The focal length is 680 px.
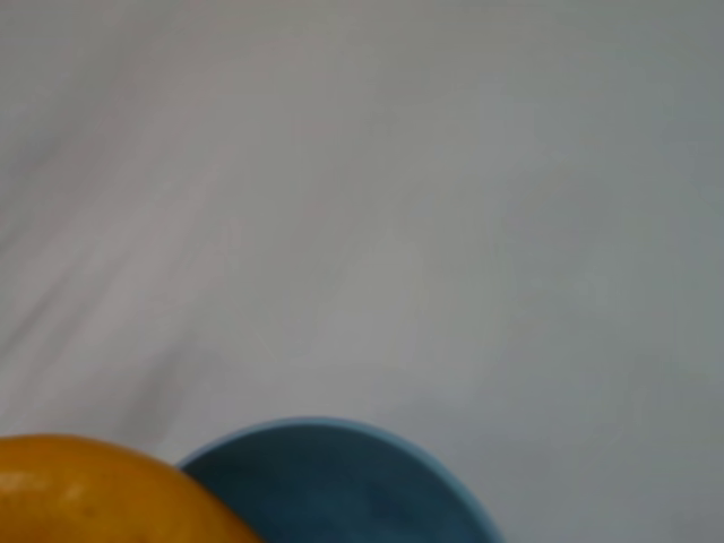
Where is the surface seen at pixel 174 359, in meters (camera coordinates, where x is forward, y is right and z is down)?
(0.351, -0.100, 0.044)

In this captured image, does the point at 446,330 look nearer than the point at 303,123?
Yes

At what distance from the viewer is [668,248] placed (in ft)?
1.052

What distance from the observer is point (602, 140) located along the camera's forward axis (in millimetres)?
365

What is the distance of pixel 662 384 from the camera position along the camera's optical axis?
28.6cm

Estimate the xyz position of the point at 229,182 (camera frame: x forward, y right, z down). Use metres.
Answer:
(0.414, -0.085, -0.055)

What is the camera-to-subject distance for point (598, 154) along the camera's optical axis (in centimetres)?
36.1

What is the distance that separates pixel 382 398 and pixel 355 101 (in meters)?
0.204

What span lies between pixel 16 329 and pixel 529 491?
29.1 centimetres

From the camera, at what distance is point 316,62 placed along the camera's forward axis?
1.509 ft

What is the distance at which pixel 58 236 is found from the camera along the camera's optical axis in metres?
0.422

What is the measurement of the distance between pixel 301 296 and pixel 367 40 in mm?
203

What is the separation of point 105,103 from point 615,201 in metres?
0.352

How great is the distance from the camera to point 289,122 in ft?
1.419

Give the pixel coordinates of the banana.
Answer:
[91,498]

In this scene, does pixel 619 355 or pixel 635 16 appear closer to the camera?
pixel 619 355

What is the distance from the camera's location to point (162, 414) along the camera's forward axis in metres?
0.334

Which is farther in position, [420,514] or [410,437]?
[410,437]
